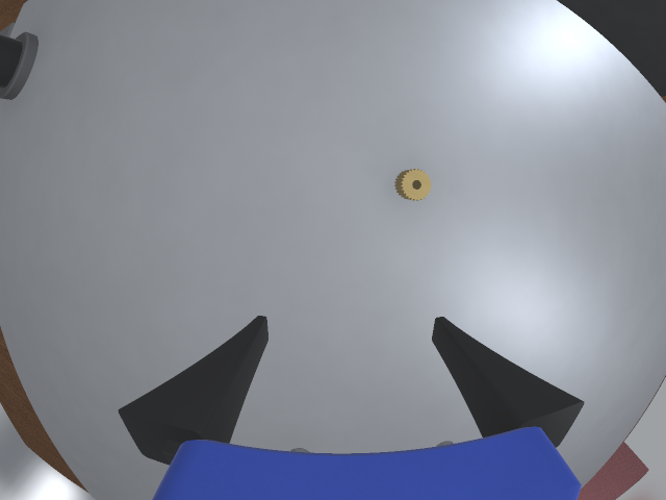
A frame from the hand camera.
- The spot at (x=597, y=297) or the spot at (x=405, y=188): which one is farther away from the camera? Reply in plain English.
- Farther: the spot at (x=597, y=297)
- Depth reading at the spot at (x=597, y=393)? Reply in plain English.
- It's roughly 24.6 cm from the lens.
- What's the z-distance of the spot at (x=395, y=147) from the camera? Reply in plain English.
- Maybe 17.8 cm.
